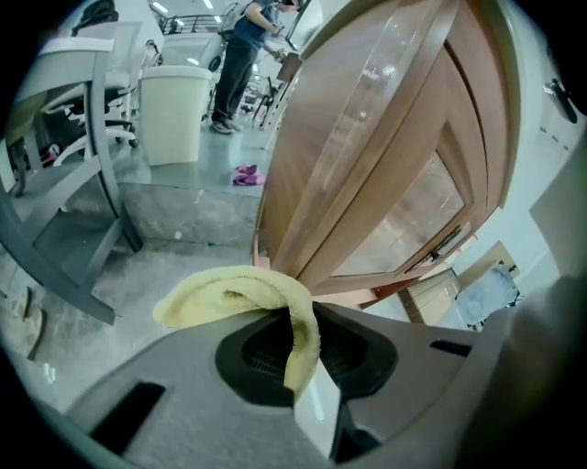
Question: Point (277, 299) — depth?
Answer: approximately 85 mm

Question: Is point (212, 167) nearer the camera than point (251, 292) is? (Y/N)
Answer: N

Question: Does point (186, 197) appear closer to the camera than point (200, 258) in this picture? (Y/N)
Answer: Y

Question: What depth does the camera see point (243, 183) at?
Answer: approximately 513 mm

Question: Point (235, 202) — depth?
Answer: approximately 490 mm

